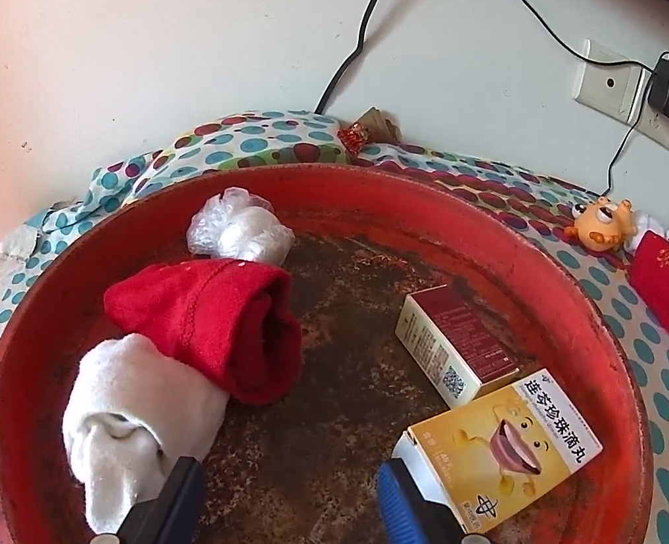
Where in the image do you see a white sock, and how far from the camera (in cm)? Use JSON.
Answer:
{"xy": [138, 423], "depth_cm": 11.3}

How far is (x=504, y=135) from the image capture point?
1.444 feet

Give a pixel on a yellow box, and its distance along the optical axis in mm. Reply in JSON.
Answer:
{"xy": [507, 443], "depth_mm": 138}

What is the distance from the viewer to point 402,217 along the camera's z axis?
0.30m

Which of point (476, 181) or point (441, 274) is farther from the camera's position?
point (476, 181)

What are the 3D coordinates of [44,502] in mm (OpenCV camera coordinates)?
(-117, 87, 111)

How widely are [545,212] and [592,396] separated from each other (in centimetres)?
24.2

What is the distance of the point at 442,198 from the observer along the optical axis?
27.9cm

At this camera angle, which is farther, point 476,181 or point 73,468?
point 476,181

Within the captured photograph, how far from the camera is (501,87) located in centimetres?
40.5

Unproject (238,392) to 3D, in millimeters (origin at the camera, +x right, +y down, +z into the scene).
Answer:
(-39, 48, 154)

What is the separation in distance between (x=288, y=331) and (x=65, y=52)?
50.3 centimetres

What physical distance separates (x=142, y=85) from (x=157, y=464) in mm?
469

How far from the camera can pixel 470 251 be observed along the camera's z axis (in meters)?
0.28

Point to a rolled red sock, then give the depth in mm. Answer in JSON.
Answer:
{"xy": [211, 311], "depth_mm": 149}

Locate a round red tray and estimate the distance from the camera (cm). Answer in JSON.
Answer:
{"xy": [618, 403], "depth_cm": 16.6}

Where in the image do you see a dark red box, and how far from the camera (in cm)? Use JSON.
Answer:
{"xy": [461, 344], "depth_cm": 17.8}

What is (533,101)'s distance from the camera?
40.7cm

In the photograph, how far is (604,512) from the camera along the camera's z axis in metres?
0.13

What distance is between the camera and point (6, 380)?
0.415ft

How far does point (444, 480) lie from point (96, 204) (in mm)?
524

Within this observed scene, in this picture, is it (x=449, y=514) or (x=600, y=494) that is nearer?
(x=449, y=514)
